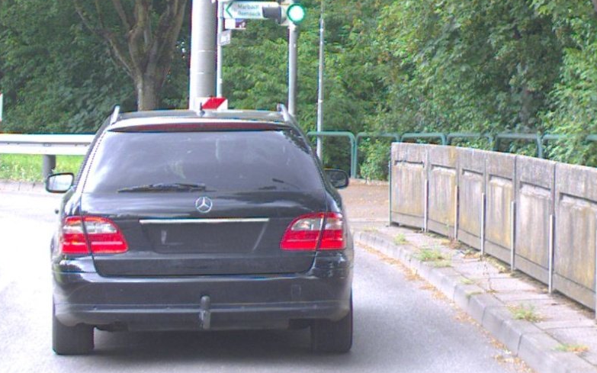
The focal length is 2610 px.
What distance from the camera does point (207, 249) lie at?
14.2 m

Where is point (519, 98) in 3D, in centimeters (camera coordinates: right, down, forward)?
(333, -131, 3926)

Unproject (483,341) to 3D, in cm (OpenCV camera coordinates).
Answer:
(116, 96, 1632)

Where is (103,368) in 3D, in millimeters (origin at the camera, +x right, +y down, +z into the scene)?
(-1114, 1032, 14900)

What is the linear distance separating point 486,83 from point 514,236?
19.0 metres

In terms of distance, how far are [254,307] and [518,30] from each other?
73.9ft

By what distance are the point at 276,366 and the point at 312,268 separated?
82 centimetres

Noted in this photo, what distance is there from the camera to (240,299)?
14187 mm

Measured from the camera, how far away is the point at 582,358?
1396cm

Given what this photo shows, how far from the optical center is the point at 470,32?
3775 centimetres

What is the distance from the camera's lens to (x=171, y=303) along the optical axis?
46.6 ft

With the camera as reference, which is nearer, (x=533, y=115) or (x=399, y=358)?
(x=399, y=358)

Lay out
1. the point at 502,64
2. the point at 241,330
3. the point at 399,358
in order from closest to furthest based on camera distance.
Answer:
the point at 241,330
the point at 399,358
the point at 502,64

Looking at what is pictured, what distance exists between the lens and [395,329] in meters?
17.2

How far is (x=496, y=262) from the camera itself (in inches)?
852

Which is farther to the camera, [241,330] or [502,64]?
[502,64]

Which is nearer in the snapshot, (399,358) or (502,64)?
(399,358)

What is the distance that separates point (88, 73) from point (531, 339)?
49404 mm

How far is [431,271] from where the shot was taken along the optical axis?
901 inches

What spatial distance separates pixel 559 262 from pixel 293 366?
422cm

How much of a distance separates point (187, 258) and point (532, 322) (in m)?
3.04

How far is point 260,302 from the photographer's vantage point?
1417cm

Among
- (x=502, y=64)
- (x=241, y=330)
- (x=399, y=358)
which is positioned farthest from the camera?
(x=502, y=64)
